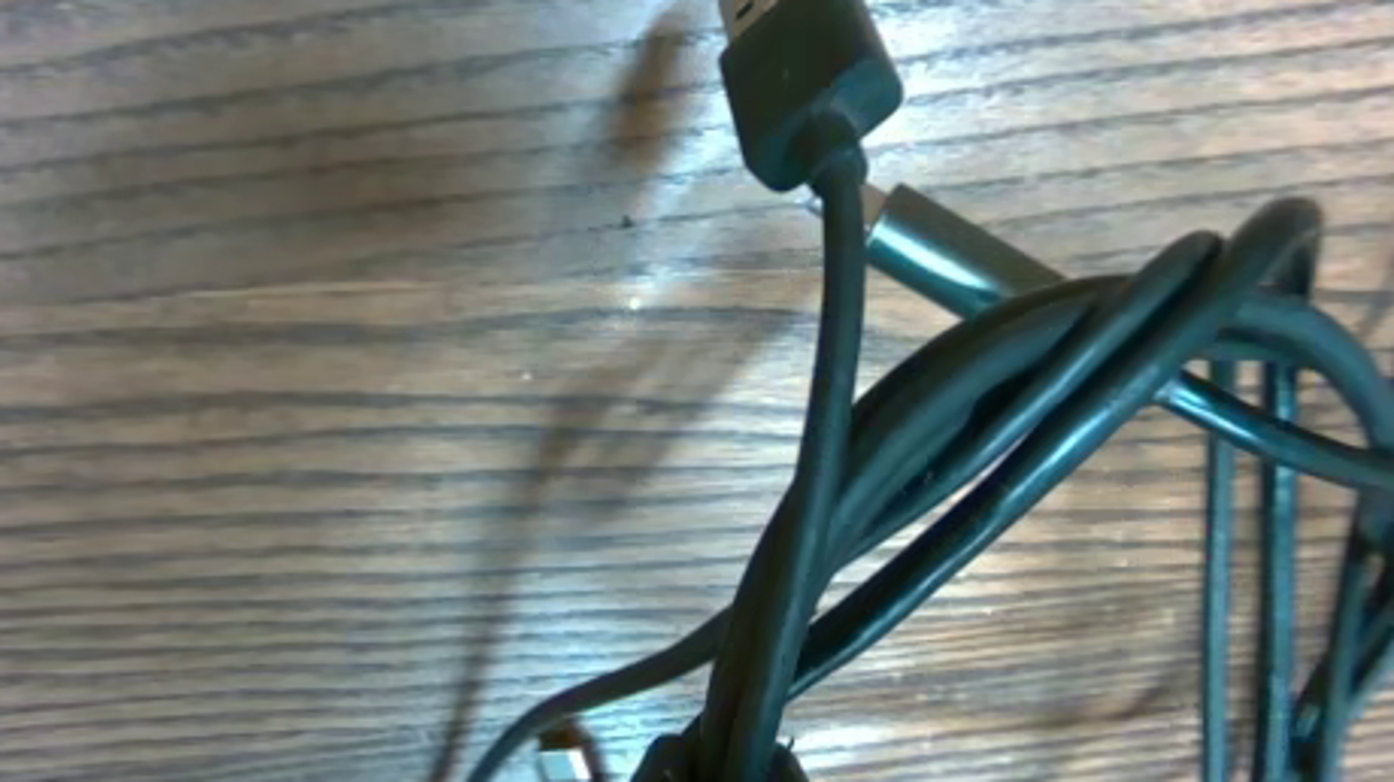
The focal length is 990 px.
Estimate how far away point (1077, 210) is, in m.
0.16
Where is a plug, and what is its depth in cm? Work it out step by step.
Pixel: (810, 77)
Endpoints: (728, 91), (871, 23)
Apparent span = sqrt((871 - 728)^2 + (91 - 23)^2) = 158 px
Actual span: about 1.4 cm
Distance from the camera = focal length * actual span / apparent span = 990 * 1.4 / 158 = 8.8 cm
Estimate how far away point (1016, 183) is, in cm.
15.4
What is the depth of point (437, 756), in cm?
16.4
